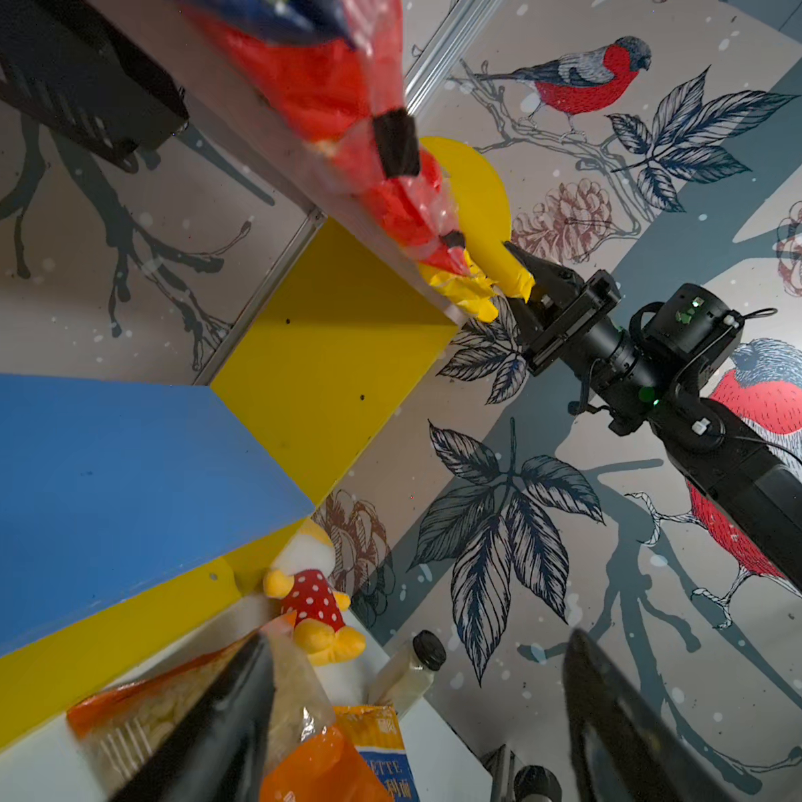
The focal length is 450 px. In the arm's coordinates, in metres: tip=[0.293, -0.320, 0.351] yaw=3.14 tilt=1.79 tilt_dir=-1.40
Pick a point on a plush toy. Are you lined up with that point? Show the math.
Plush toy: at (327, 639)
Where the gripper would land if it went straight down: below the picture
Offset right in the picture ≈ 0.092 m
Offset up in the picture ≈ 0.350 m
Picture right, in the arm's axes = (cos(yaw), sin(yaw)) = (cos(3.14), sin(3.14)) = (-1.000, 0.002)
Picture up, in the arm's axes = (-sin(yaw), cos(yaw)) = (-0.002, -1.000)
Move = offset right · picture right + offset up · picture up = 0.092 · (-1.000, 0.002) + 0.350 · (-0.002, -1.000) = (-0.093, -0.350) m
Goal = tip + move = (0.293, -0.320) + (-0.093, -0.350) = (0.200, -0.670) m
Length of the move = √((-0.093)² + (-0.350)²) = 0.362 m
Lined up (within 0.02 m)? 0.362 ≥ 0.02, so no
